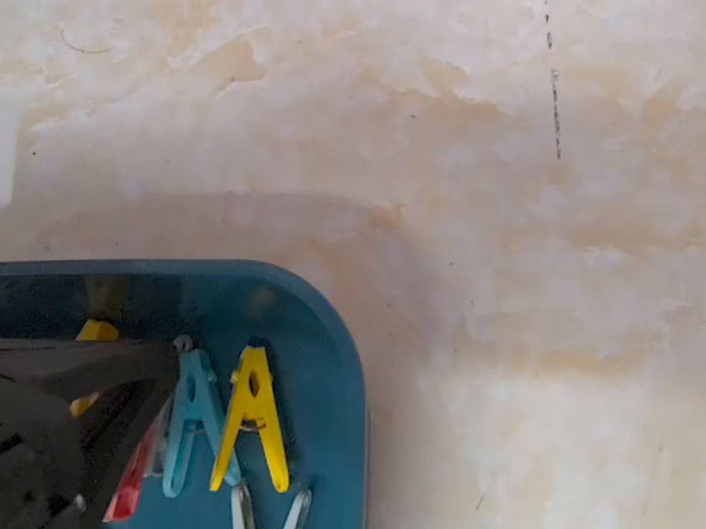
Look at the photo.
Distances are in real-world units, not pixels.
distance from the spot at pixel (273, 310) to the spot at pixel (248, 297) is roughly 1.3 centimetres
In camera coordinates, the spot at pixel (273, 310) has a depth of 26.7 centimetres.
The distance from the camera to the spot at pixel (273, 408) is 26.8 centimetres.
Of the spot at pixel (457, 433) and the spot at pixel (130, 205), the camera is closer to the spot at pixel (457, 433).
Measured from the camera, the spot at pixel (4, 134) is 16.7 centimetres away.
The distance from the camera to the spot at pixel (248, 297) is 25.9 centimetres.
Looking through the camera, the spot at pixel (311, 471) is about 26.6 centimetres away.
